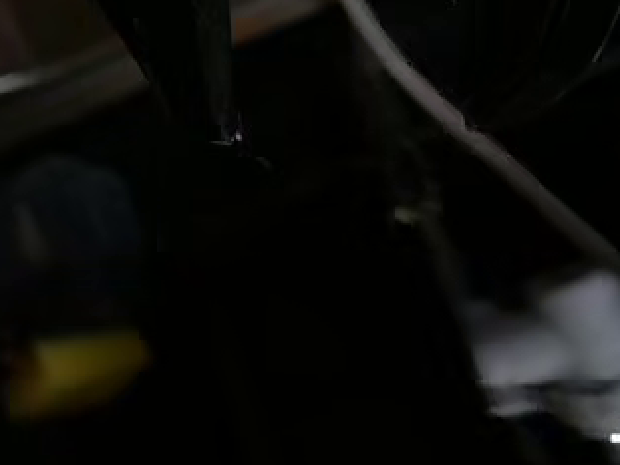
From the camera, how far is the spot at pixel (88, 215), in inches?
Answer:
19.9 inches
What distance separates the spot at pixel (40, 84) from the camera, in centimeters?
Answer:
46.4 centimeters
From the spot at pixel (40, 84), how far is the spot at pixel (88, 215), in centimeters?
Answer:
8.9 centimeters
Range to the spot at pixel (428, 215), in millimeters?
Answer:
471 millimeters
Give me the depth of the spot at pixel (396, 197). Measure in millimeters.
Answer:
465 millimeters
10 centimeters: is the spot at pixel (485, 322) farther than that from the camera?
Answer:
Yes
